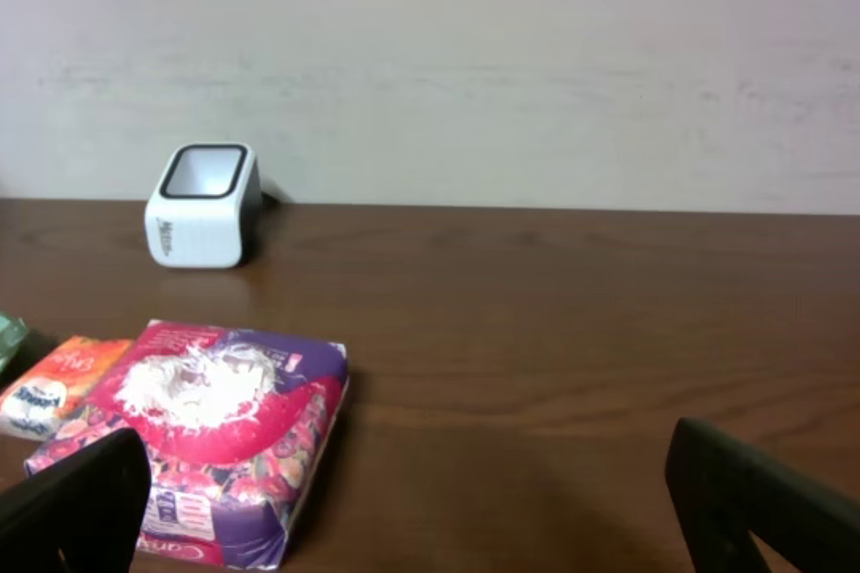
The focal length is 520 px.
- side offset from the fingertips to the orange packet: 213 mm to the left.
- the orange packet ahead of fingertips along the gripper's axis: 167 mm.
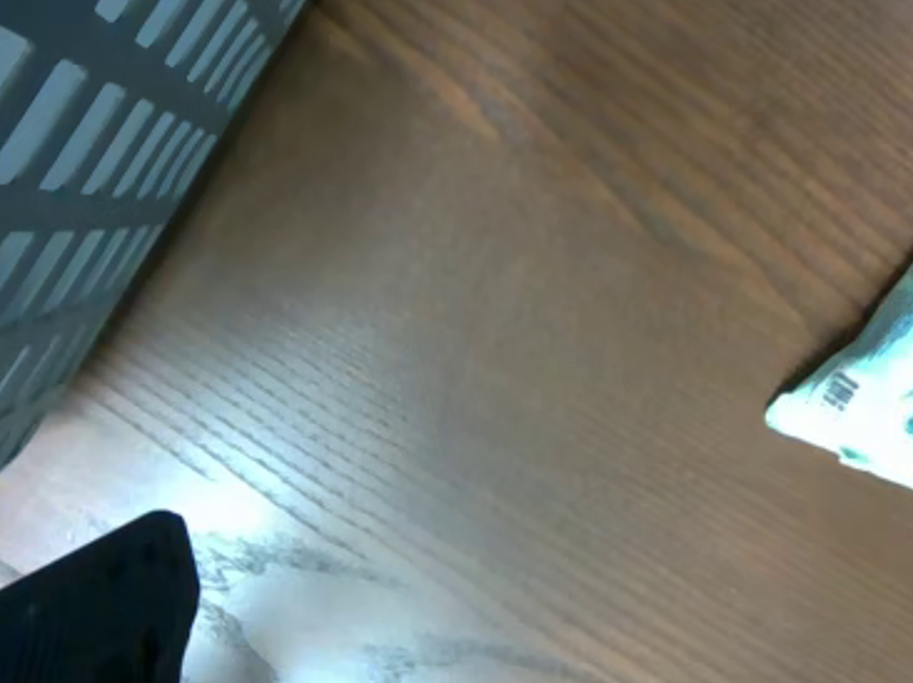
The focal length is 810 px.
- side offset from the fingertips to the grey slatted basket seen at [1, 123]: 101 mm to the left.
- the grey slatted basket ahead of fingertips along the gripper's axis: 69 mm.
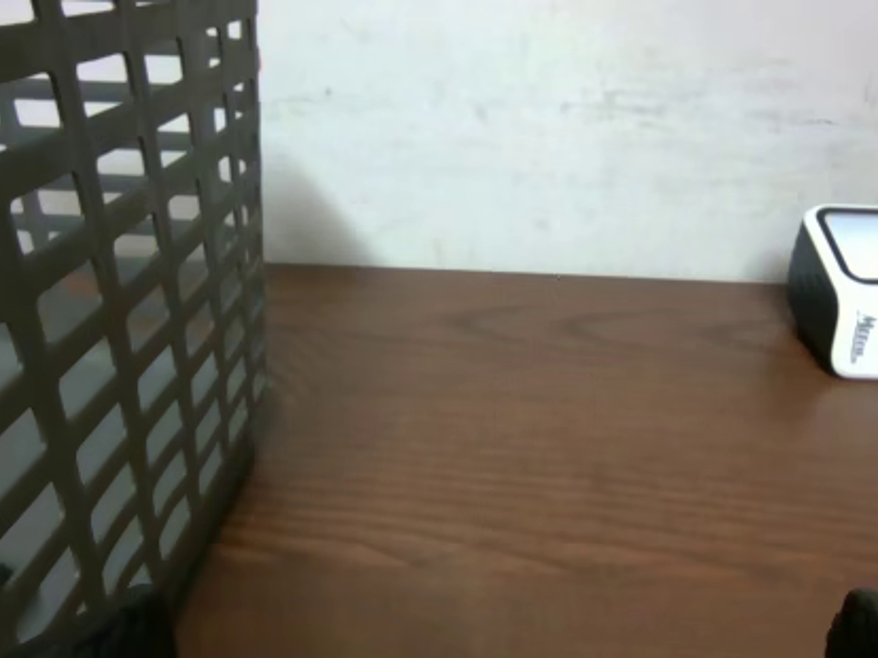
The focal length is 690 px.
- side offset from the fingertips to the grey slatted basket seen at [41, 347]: 112 mm to the left.
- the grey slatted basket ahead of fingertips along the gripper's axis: 84 mm.
